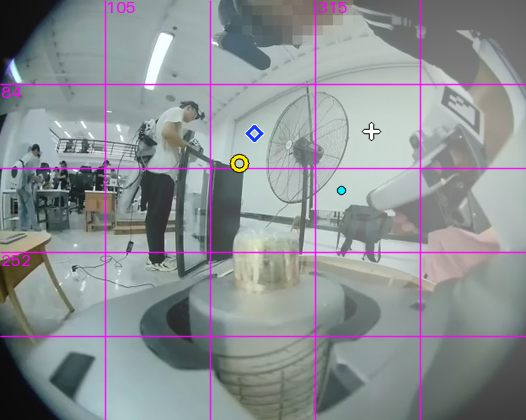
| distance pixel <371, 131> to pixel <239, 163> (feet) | 7 |
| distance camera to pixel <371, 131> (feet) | 3 |
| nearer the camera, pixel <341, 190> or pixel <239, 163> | pixel <341, 190> |
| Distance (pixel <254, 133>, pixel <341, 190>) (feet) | 6 |
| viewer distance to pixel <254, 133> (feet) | 7 |
